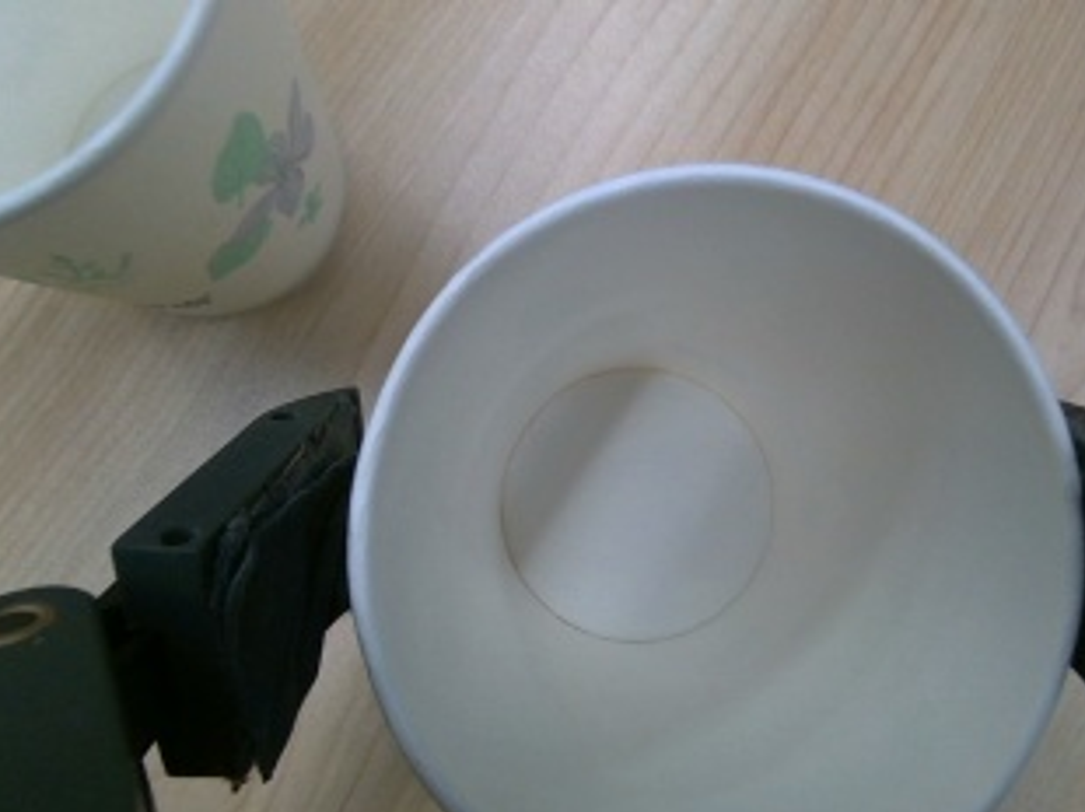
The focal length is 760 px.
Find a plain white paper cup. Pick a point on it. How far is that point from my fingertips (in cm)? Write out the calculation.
Where the fingertips would meet: pixel (659, 470), depth ≈ 11.4 cm
Plain white paper cup: pixel (831, 351), depth ≈ 10.0 cm
Ahead = object depth − fingertip depth = 10.0 − 11.4 = -1.4 cm
Right of the fingertips ≈ 2.2 cm
Down from the fingertips ≈ -1.6 cm
Straight-line distance = √(ahead² + right² + down²) = √((-1.4)² + 2.2² + (-1.6)²) = 3.1 cm
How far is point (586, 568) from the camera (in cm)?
15.0
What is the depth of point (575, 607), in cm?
14.9
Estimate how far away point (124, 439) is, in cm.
14.7
